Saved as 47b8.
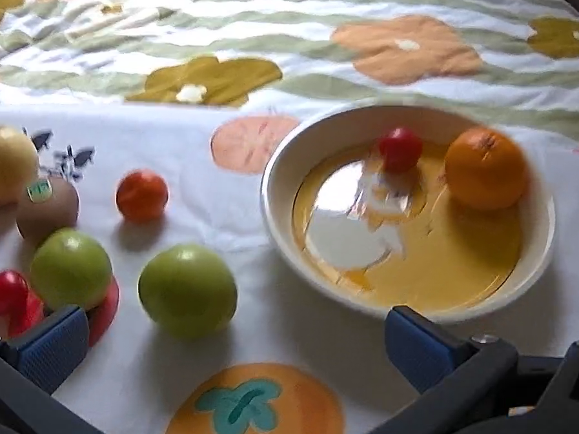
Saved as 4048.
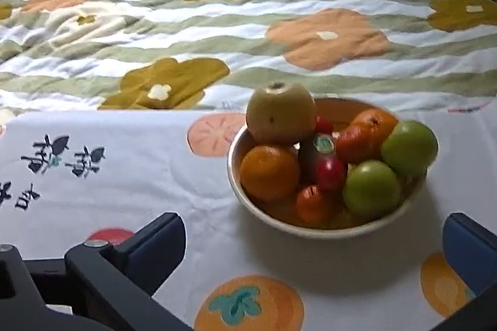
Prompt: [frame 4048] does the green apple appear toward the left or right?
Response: right

